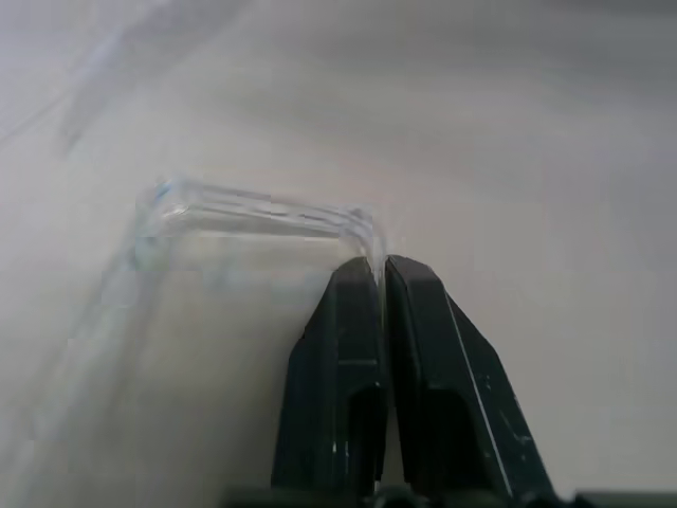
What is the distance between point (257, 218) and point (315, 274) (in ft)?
0.077

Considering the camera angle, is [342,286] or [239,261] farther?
[239,261]

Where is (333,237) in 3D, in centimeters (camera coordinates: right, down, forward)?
(-0.1, -0.4, 10.7)

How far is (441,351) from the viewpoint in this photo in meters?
0.063

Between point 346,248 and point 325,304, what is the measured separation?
0.033 m

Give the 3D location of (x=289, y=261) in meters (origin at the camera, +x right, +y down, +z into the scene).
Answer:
(-0.013, 0.002, 0.107)

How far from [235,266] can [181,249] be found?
0.016m

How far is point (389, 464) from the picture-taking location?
70 millimetres

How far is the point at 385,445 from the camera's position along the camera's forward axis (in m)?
0.068

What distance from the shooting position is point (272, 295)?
10.5cm

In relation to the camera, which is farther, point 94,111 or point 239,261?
point 94,111

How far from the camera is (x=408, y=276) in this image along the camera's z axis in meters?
0.078

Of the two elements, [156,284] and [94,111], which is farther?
[94,111]

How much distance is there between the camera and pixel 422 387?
60mm

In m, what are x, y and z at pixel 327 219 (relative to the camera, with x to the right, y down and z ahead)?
(-0.003, -0.009, 0.111)

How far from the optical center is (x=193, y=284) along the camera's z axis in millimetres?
107

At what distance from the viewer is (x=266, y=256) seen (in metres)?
0.109

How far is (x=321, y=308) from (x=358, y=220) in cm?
4.1

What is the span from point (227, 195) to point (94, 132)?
6.8cm

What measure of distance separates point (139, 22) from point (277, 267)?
0.492 ft

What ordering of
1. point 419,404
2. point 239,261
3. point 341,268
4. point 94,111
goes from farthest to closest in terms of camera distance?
point 94,111
point 239,261
point 341,268
point 419,404

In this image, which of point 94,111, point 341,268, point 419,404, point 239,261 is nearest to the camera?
point 419,404

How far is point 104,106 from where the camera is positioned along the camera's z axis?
0.156 metres
